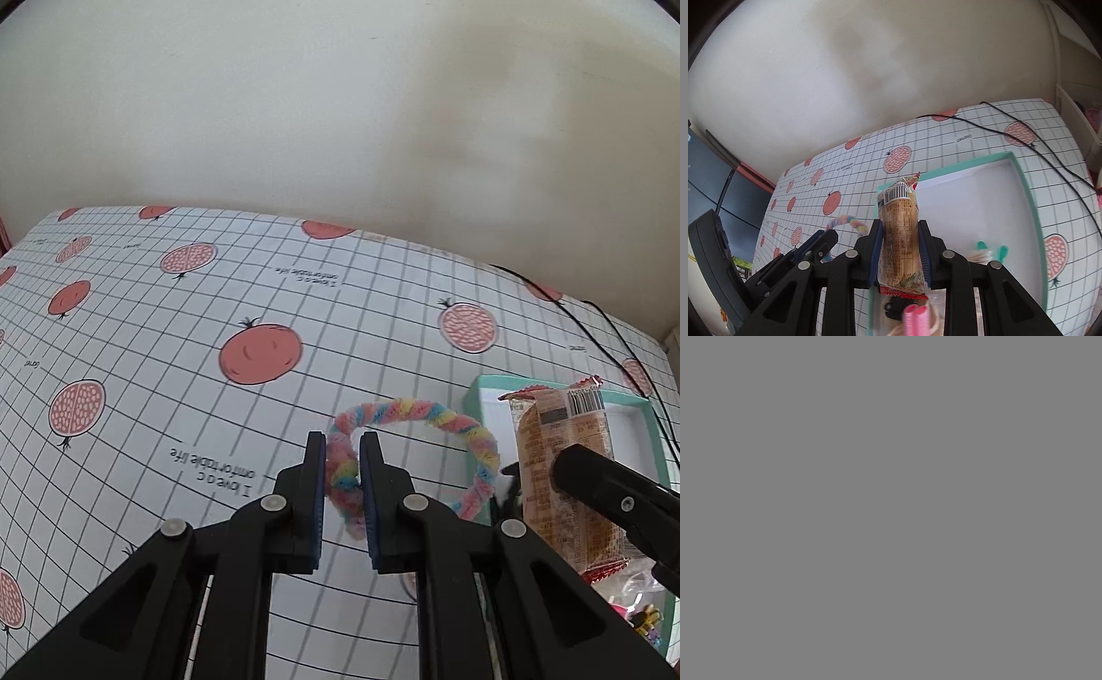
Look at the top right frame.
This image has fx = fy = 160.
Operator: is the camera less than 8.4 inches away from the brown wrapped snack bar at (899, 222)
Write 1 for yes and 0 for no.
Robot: 1
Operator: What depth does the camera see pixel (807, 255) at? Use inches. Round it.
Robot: 5 inches
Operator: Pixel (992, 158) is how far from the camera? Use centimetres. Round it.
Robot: 20 centimetres
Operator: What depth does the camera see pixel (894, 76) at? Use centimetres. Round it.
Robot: 35 centimetres
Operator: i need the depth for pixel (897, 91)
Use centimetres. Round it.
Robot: 39 centimetres
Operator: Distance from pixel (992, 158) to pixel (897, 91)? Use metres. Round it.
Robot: 0.32 metres
